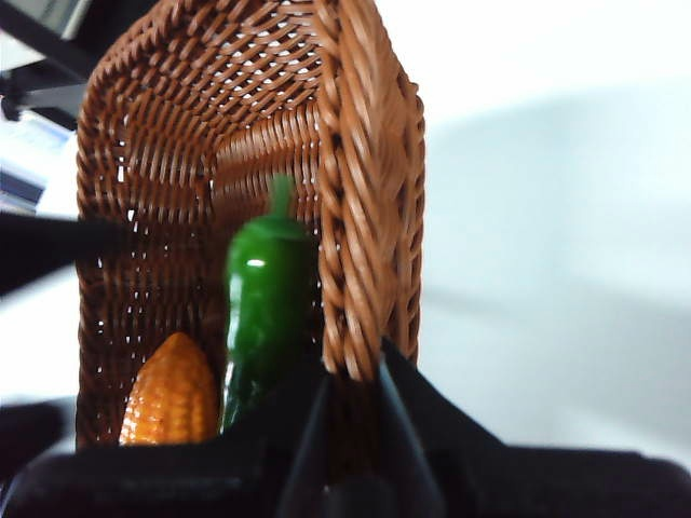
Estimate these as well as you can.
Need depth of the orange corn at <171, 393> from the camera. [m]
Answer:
around 0.206m
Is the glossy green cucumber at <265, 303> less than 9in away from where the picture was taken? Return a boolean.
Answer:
true
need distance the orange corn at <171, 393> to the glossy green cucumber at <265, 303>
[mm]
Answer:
around 64mm
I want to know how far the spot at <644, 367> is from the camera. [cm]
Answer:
around 25.0cm
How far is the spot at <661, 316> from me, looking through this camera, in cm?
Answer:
around 25.3cm
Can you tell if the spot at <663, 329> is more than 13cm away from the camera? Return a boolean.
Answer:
true
